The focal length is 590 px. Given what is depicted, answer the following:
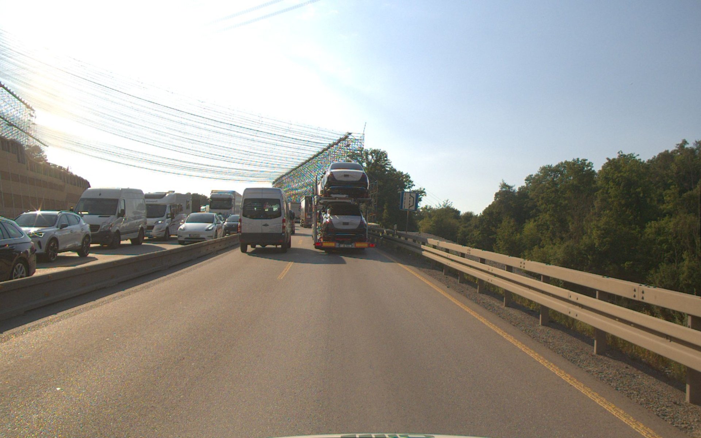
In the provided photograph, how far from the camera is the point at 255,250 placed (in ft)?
84.9

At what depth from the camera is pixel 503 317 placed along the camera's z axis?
941cm

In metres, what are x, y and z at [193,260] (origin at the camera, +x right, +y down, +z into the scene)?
(-5.41, 1.44, 19.62)

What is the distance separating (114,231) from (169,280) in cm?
1275

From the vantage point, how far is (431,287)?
44.0 ft

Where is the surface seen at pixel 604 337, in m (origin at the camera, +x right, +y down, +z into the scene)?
(3.03, 1.42, 7.21)

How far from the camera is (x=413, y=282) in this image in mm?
14204

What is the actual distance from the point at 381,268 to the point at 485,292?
5.38m

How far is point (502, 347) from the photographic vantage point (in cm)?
714

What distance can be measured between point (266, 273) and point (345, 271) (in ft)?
7.40

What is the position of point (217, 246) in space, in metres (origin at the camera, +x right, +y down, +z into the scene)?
(-5.89, 1.27, 24.98)

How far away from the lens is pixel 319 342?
23.5 ft

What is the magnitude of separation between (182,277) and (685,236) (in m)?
77.9

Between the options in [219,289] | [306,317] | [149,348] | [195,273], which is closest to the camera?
[149,348]

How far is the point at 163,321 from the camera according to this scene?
28.1 feet

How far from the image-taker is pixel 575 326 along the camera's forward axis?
9.33 meters

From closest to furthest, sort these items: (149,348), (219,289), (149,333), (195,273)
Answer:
(149,348)
(149,333)
(219,289)
(195,273)

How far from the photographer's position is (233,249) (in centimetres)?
2663

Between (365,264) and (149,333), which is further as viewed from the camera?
(365,264)

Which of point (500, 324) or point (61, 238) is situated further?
point (61, 238)

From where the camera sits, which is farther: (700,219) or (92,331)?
(700,219)

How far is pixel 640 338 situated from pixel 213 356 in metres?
4.42

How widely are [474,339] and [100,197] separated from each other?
2261cm
